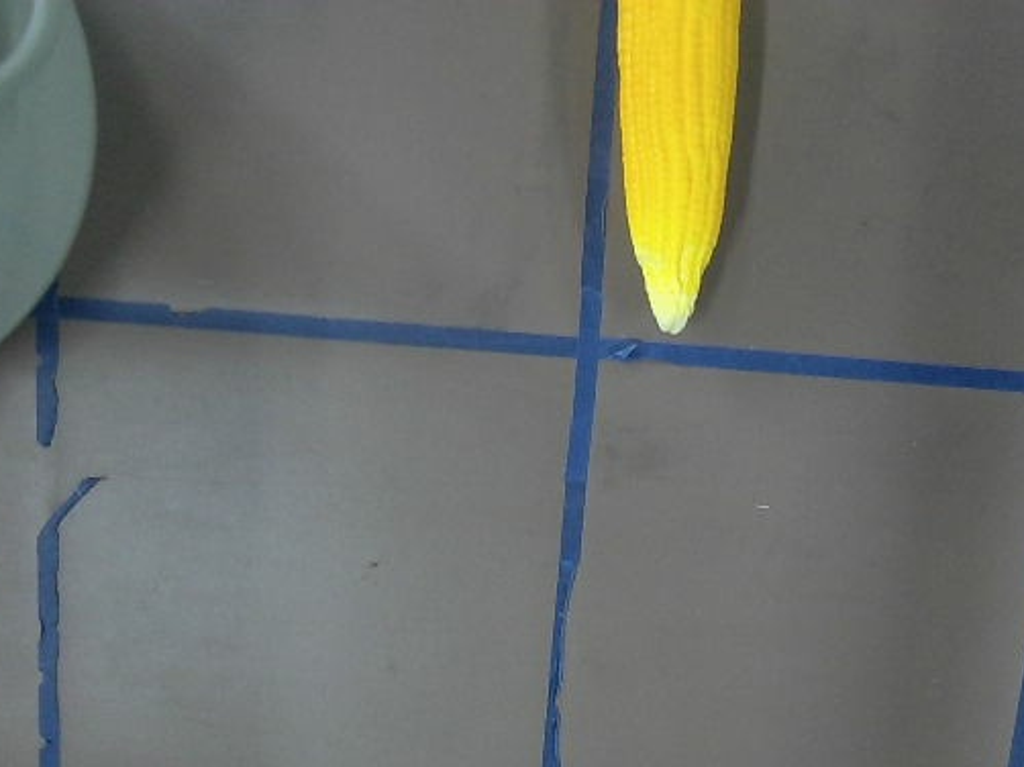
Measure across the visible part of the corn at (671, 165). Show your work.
Actual size ≈ 4.4 cm
Endpoints: (624, 163), (730, 169)
Size in the image = √((730 − 624)² + (169 − 163)²) = 106 px
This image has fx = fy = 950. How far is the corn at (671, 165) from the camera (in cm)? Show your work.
Depth = focal length × actual size ÷ size in the image = 950 × 4.4 ÷ 106 = 39.4 cm
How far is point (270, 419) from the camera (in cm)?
43.5
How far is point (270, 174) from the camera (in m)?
0.417
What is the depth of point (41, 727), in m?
0.455
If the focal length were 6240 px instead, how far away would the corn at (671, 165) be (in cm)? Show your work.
Depth = focal length × actual size ÷ size in the image = 6240 × 4.4 ÷ 106 = 259.0 cm
